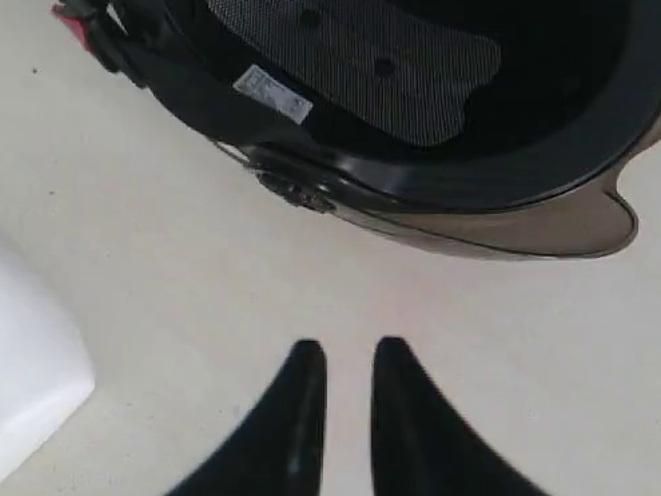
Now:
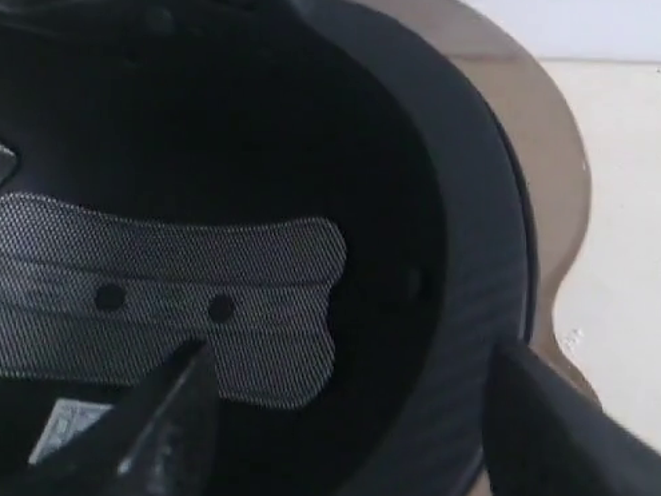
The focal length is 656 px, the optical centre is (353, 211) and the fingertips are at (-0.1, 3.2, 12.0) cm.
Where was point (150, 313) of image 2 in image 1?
[333, 44]
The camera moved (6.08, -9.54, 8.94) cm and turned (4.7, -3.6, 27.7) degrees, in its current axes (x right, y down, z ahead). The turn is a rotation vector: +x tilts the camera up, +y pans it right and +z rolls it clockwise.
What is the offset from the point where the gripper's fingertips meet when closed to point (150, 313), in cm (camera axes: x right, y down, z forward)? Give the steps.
Match in image 1: (333, 44)
Lens distortion: small
Corrected for the turn = (333, 44) rotated by (-4.7, 3.6, -27.7) degrees = (311, 117)
Parallax in y = 117 - 313 = -196 px
Pixels from centre = 117 - 211 = -94 px
Depth = (focal length * move down - pixels from centre * move ahead) / parallax = (656 * (-9.54) - (-94) * 8.94) / (-196) = (-6258.24 - (-840.36)) / (-196) = -5417.88 / (-196) = 27.6 cm
Right of the camera = (x - centre x) * depth / focal length = (150 - 353) * 27.6 / 656 = -8.5 cm
Down from the camera = (y - centre y) * depth / focal length = (313 - 211) * 27.6 / 656 = 4.3 cm
From the fingertips = (right, down, depth) - fingertips = (-8.5, 4.3, 27.6) - (-0.1, 3.2, 12.0) = (-8.4, 1.1, 15.6) cm
Would closing now pinch that exact spot? no
